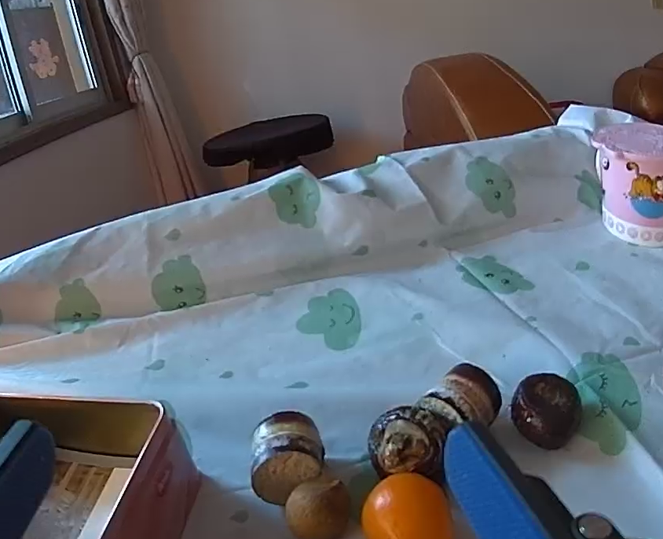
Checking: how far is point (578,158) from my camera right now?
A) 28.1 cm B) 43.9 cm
B) 43.9 cm

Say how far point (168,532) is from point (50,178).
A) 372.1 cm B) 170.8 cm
B) 170.8 cm

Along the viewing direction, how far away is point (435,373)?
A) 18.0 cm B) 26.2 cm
B) 26.2 cm

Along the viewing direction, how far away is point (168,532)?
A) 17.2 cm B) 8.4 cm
A) 17.2 cm

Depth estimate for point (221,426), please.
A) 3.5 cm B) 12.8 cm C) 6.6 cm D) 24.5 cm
D) 24.5 cm

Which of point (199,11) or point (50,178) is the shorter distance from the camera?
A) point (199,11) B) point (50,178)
B) point (50,178)

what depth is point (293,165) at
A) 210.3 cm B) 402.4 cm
A) 210.3 cm

